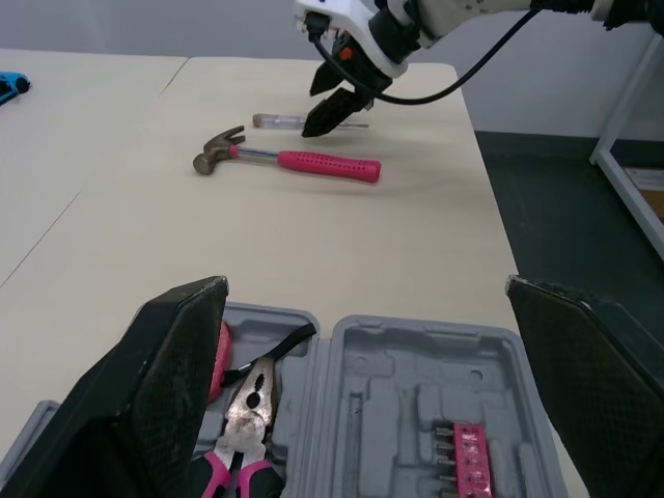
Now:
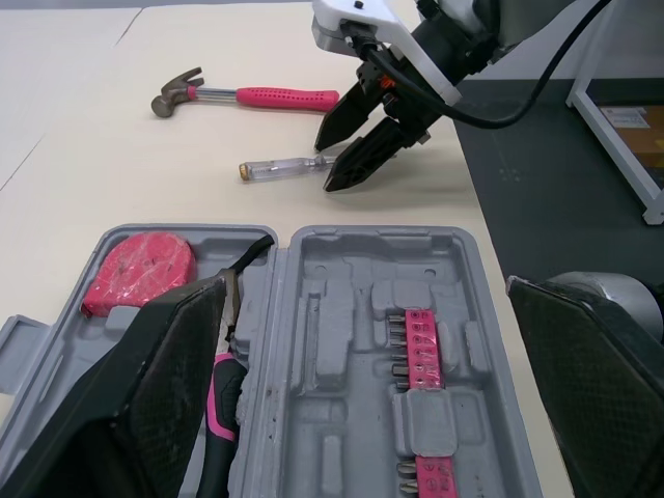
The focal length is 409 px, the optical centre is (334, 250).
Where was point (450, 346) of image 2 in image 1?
[504, 473]
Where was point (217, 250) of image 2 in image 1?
[254, 331]
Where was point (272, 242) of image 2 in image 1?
[314, 331]
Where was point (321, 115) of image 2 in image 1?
[361, 184]
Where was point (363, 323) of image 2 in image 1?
[407, 431]
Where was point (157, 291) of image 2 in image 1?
hidden
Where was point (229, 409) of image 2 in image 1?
out of view
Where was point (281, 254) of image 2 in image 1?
[323, 346]
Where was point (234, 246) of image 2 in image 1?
[273, 329]
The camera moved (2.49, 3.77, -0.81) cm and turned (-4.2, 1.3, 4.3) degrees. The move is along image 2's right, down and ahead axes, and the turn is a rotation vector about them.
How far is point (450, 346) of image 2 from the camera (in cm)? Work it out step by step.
Match in image 1: (504, 473)
Lens distortion: small
Without the rotation = (504, 473) rotated by (4.2, -1.3, -4.3) degrees = (502, 421)
Shift in y = 421 − 346 = 75 px
Pixels from centre = 421 − 250 = 171 px
Depth = (focal length × move down − pixels from centre × move ahead) ÷ shift = (409 × 3.77 − 171 × (-0.81)) ÷ 75 = (1541.93 − (-138.51)) ÷ 75 = 1680.44 ÷ 75 = 22.4 cm
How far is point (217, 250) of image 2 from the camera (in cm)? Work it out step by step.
Match in image 1: (254, 331)
Lens distortion: small
Without the rotation = (254, 331) rotated by (4.2, -1.3, -4.3) degrees = (251, 307)
Shift in y = 307 − 250 = 57 px
Pixels from centre = 307 − 250 = 57 px
Depth = (focal length × move down − pixels from centre × move ahead) ÷ shift = (409 × 3.77 − 57 × (-0.81)) ÷ 57 = (1541.93 − (-46.17)) ÷ 57 = 1588.1 ÷ 57 = 27.9 cm
